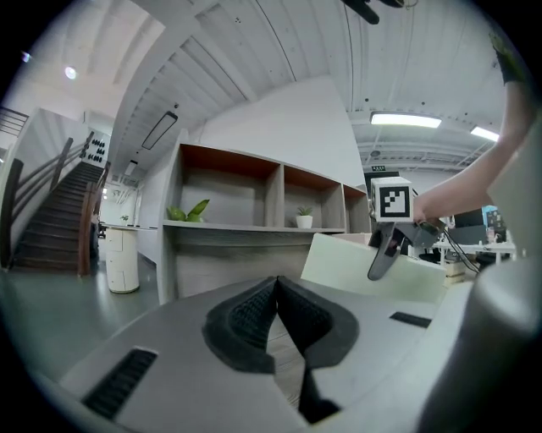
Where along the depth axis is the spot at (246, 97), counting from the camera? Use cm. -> 143
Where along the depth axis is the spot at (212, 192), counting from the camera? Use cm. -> 42
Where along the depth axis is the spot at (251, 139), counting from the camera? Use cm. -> 123
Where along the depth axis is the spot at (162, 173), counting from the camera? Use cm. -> 218
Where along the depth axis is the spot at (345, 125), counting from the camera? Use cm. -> 86
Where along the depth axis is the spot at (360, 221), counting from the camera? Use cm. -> 66
